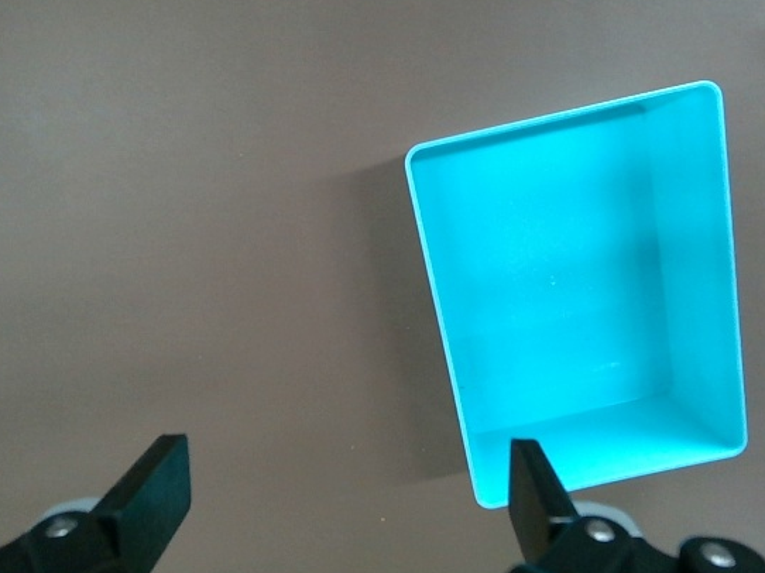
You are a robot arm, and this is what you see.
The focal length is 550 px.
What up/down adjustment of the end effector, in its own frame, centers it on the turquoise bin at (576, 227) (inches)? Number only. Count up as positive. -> 1.6
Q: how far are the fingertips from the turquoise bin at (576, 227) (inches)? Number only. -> 16.3
